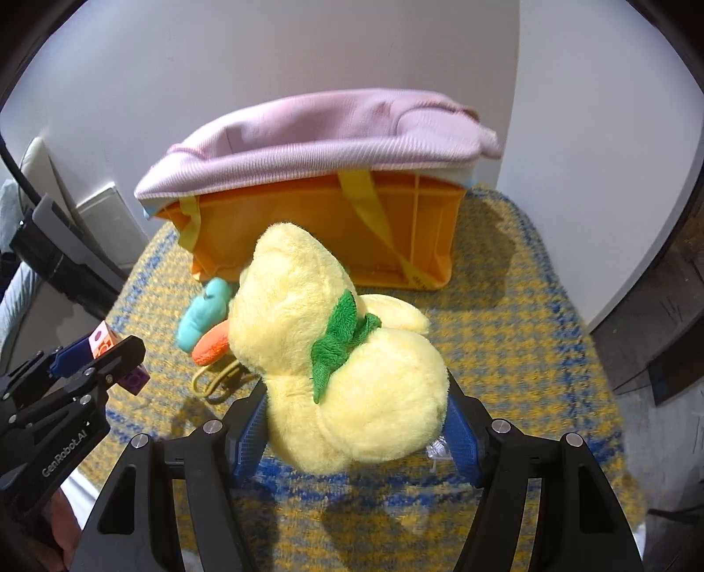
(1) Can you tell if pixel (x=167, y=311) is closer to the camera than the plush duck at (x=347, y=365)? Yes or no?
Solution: no
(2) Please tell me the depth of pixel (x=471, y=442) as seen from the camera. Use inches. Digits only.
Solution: 2.6
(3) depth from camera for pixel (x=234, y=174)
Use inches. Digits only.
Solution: 6.4
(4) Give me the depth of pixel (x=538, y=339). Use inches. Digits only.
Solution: 8.0
